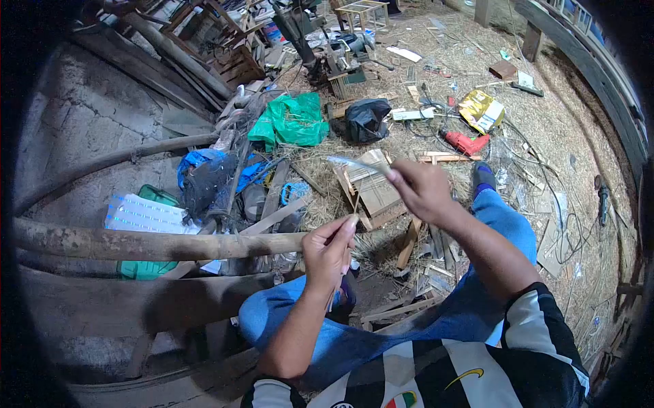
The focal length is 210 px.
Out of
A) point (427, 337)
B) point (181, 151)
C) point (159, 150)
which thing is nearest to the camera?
point (427, 337)

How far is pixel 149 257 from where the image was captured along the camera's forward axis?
383 mm

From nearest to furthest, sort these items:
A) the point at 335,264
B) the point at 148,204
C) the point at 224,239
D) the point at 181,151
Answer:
the point at 335,264 → the point at 224,239 → the point at 148,204 → the point at 181,151

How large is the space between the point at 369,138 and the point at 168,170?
3.771ft

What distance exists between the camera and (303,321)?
11.83 inches

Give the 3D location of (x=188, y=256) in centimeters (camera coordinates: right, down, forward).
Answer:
(-42.4, 13.5, 49.2)

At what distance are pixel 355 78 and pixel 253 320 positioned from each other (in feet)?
3.73

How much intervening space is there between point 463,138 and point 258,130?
926 mm

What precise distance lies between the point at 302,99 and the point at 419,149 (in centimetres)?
60.9

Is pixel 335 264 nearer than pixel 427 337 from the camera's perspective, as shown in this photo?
Yes

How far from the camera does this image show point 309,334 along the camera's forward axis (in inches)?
12.20

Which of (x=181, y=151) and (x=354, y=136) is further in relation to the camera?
(x=181, y=151)

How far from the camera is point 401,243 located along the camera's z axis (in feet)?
2.67

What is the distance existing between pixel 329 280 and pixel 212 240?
0.43 metres

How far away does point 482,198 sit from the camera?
1.963 ft

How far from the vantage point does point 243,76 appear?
1271 mm

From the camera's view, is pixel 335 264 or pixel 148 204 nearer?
pixel 335 264

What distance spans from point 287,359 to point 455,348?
11.73 inches

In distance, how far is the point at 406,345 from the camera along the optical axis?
36.9 cm

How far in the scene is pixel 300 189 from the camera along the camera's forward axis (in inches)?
36.97

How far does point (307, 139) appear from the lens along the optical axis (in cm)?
88.1

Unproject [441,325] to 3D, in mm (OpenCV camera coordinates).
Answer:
(259, 283, 407)

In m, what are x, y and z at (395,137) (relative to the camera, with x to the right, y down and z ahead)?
(0.278, -0.337, 0.904)
